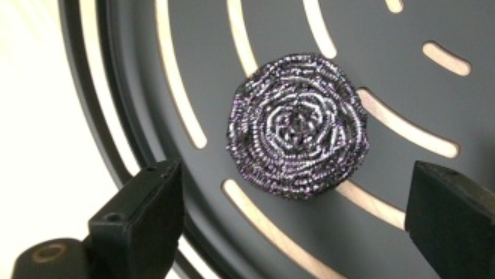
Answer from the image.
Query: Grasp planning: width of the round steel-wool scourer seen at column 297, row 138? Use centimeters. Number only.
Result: 5.4
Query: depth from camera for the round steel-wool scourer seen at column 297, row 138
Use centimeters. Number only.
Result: 12.5
